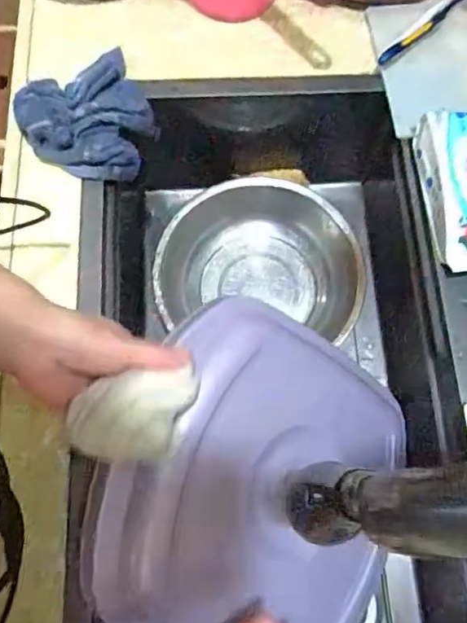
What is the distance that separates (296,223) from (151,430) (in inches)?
17.51

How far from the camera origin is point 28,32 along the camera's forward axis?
701mm

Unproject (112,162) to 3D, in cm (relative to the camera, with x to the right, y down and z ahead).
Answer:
(-13.4, -16.6, 59.4)

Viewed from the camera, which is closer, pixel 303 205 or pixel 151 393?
pixel 151 393

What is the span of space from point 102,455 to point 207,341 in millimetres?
146

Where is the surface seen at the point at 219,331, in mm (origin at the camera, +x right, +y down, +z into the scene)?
(-13, 19, 523)

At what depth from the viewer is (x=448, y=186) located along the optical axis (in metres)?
0.547

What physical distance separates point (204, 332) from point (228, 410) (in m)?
0.079

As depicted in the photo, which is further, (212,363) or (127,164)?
(127,164)

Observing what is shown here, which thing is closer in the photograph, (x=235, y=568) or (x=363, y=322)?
(x=235, y=568)

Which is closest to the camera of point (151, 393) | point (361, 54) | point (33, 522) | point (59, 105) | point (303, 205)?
point (151, 393)

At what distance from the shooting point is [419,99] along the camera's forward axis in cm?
61.8

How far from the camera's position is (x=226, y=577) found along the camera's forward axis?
0.511 m

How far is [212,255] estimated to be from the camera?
803 millimetres

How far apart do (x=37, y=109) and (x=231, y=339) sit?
33.4cm

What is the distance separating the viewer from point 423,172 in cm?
58.7

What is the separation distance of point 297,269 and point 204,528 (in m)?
0.412

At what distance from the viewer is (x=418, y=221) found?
607 mm

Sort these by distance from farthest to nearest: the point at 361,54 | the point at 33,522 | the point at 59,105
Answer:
1. the point at 361,54
2. the point at 59,105
3. the point at 33,522

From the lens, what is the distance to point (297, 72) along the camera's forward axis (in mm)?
659

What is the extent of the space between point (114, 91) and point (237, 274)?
0.316 meters

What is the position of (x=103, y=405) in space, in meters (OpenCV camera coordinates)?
(-0.102, 0.074, 0.422)

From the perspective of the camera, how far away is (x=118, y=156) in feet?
1.948
